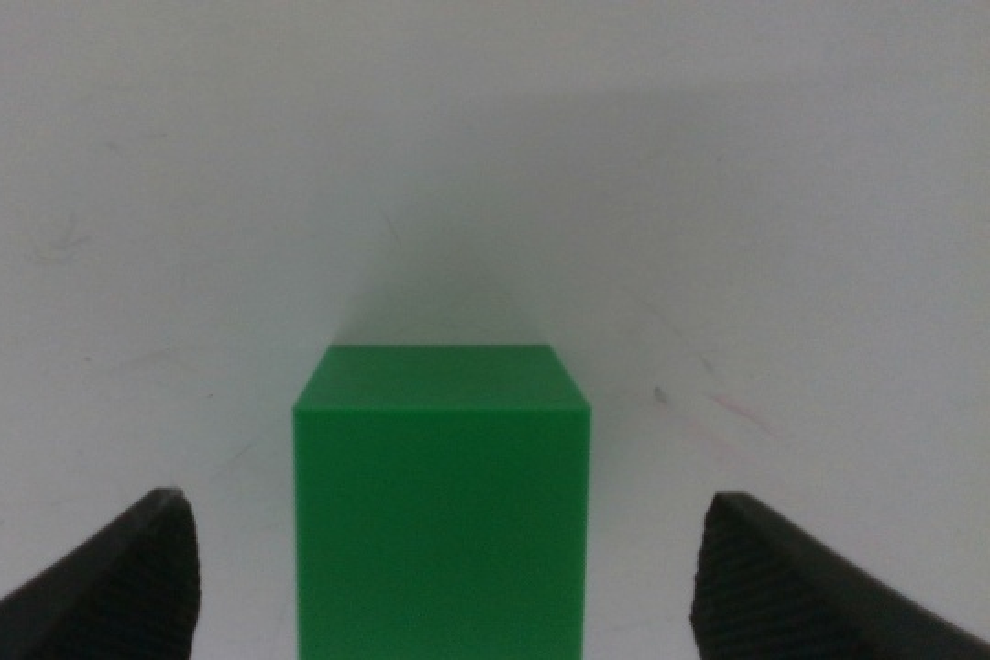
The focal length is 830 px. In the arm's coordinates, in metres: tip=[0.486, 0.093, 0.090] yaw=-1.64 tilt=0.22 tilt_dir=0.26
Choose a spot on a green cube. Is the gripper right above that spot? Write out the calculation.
Green cube: pixel (440, 495)
Going straight down, the gripper lands at: (452, 493)
Gap right in the image ≈ -0.002 m
Gap up in the image ≈ 0.000 m
Image right, in the arm's axes = (cos(yaw), sin(yaw)) = (cos(-1.64), sin(-1.64)) = (-0.069, -0.998)
Image up, in the arm's axes = (-sin(yaw), cos(yaw)) = (0.998, -0.069)
Move = gap right * image right + gap up * image up = -0.002 * (-0.069, -0.998) + 0.000 * (0.998, -0.069) = (0.000, 0.002) m
Target = tip + move = (0.486, 0.093) + (0.000, 0.002) = (0.486, 0.095) m
Distance to move = sqrt(0.000^2 + 0.002^2) = 0.002 m
Lined up (within 0.02 m)? 0.002 < 0.02, so yes
